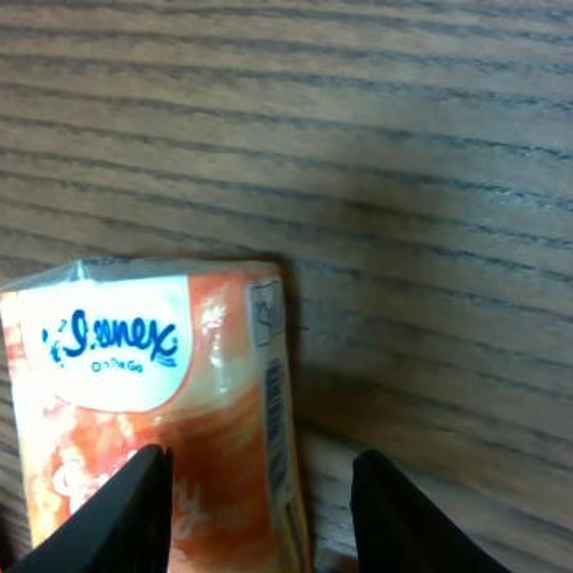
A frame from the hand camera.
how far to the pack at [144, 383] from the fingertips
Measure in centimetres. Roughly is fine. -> 3 centimeters, roughly.
